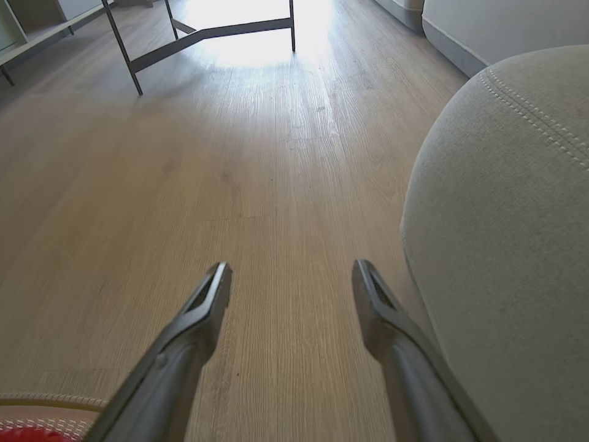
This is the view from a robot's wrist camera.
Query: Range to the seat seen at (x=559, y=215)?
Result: 17.7 centimeters.
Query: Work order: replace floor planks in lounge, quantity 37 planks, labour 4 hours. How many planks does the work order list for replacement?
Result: The work order lists 37 planks.
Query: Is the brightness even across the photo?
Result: No, a patch of floor at the top is washed out by bright light while the rest is dimmer.
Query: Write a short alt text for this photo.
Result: A low view across a wood-look floor, with two dark gripper fingers in front and grey upholstered furniture on the right.
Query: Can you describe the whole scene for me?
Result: The camera looks across a light brown wood-look floor, with two dark gripper fingers reaching in from the bottom. Grey upholstered furniture runs along the right side, and thin dark metal legs joined by a bar stand near the top. Part of a pale shelf or cabinet shows in the top left corner, and something red is partly visible at the bottom left.
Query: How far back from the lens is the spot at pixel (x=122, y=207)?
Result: 68.3 centimeters.
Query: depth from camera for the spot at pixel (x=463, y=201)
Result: 26.0 centimeters.
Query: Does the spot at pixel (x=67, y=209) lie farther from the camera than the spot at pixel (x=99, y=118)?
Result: No.
